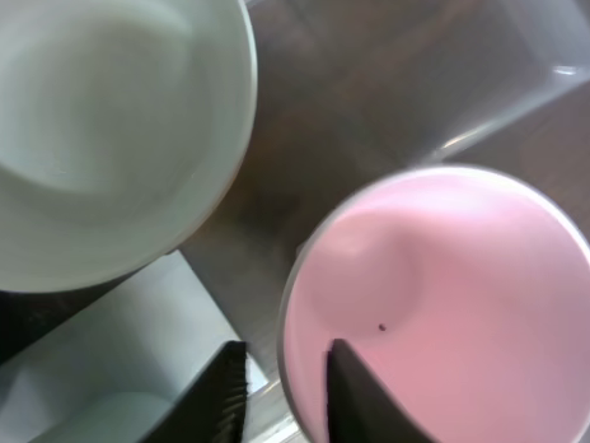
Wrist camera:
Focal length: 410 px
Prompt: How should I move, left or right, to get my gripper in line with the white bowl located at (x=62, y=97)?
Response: left

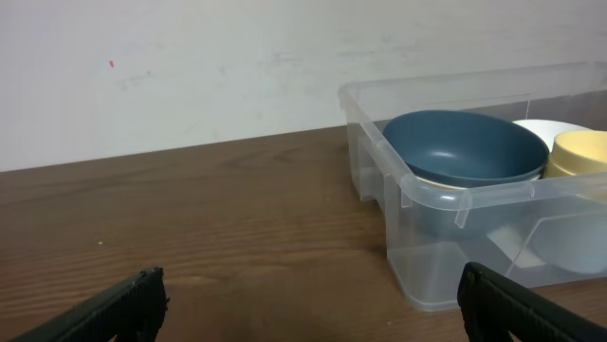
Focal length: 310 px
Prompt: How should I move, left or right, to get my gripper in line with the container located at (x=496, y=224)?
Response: right

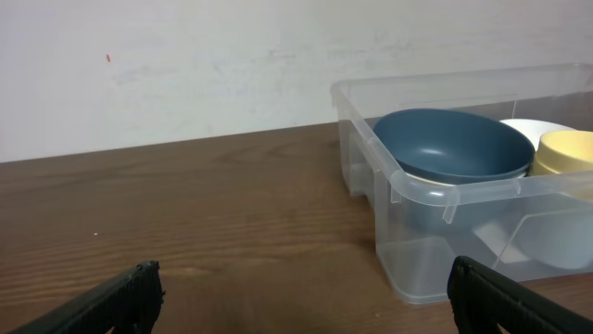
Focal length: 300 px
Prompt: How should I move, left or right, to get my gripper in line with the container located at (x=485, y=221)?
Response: right

